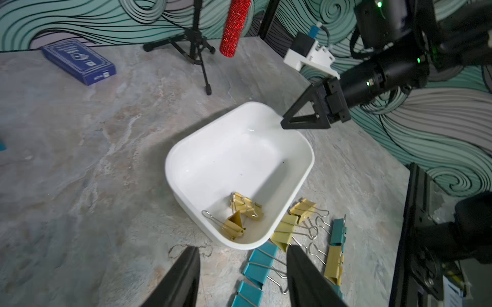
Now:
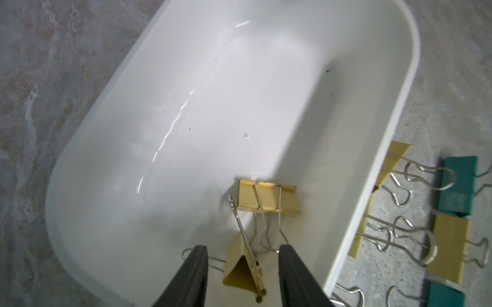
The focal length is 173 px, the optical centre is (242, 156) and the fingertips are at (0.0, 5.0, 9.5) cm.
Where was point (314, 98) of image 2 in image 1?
[276, 171]
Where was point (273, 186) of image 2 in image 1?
[251, 202]
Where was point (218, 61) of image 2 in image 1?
[234, 139]
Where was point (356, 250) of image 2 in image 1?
[287, 241]
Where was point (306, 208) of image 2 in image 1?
[264, 217]
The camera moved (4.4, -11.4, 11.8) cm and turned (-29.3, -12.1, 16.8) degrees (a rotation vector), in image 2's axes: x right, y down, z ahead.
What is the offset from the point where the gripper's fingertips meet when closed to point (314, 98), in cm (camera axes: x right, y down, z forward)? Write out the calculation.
In image 1: (276, 171)
Lens distortion: small, but non-square pixels can throw off triangulation
Depth by eye ≈ 17.2 cm
Right of the camera ≈ 7.2 cm
Down from the camera ≈ -5.4 cm
From the fingertips = (right, down, depth) - fingertips = (7.2, -5.4, 17.2) - (0.0, 5.0, 9.5) = (7.2, -10.4, 7.7) cm
Between the fingers? no
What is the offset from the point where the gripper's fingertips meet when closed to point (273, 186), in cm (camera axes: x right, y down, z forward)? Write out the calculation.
In image 1: (251, 202)
Lens distortion: small
With the camera's turn undone = (251, 202) rotated by (29.3, 12.1, -16.8) degrees = (289, 102)
Disparity in y = 102 - 186 = -84 px
Pixels from centre = 102 - 156 = -54 px
Depth = (focal length * move down - pixels from centre * move ahead) / disparity = (173 * (-11.4) - (-54) * 11.8) / (-84) = (-1972.2 - (-637.2)) / (-84) = -1335 / (-84) = 15.9 cm
Right of the camera = (x - centre x) * depth / focal length = (273 - 242) * 15.9 / 173 = 2.8 cm
Down from the camera = (y - centre y) * depth / focal length = (186 - 156) * 15.9 / 173 = 2.8 cm
From the fingertips = (right, down, depth) - fingertips = (2.8, 2.8, 15.9) - (0.0, 5.0, 9.5) = (2.8, -2.2, 6.4) cm
Between the fingers? no
